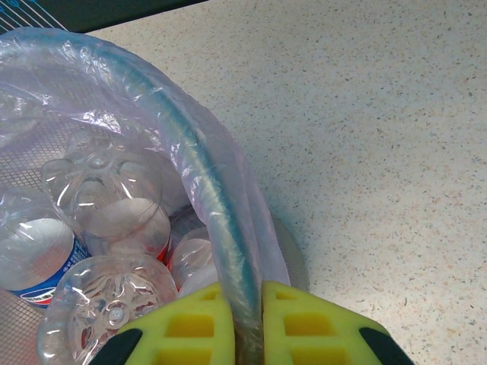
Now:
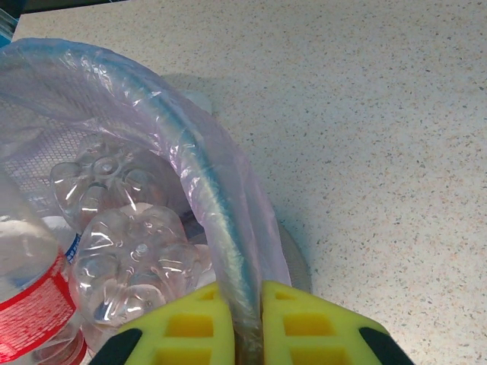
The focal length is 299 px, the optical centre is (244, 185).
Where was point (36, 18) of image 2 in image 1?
out of view
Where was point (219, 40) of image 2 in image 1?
hidden
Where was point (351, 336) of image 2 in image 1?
on the gripper
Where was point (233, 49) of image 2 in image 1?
hidden
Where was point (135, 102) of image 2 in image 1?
moved
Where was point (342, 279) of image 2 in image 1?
hidden
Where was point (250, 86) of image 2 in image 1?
hidden
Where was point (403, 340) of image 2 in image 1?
hidden
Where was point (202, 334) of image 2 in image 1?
on the gripper
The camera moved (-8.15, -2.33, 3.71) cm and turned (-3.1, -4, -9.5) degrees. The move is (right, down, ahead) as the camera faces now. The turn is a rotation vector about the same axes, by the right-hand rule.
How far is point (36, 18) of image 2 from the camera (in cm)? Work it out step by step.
In image 1: out of view, so can't triangulate
Depth by eye ≈ 63.6 cm
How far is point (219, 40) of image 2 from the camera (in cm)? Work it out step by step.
In image 1: hidden, so can't triangulate
Depth by eye ≈ 45.9 cm
